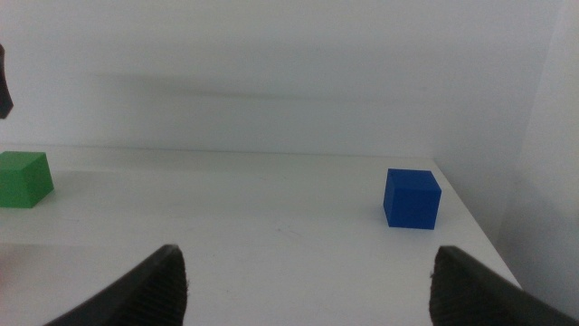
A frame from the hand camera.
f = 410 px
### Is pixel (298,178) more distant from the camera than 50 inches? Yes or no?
no

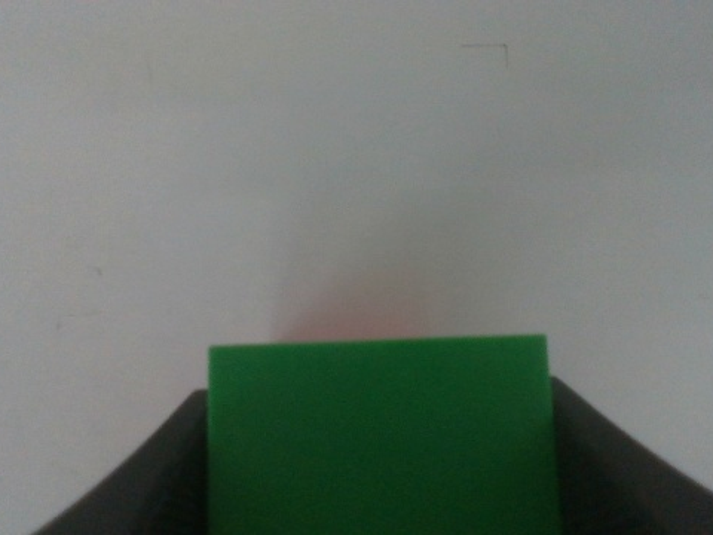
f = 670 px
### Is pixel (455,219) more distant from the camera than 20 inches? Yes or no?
no

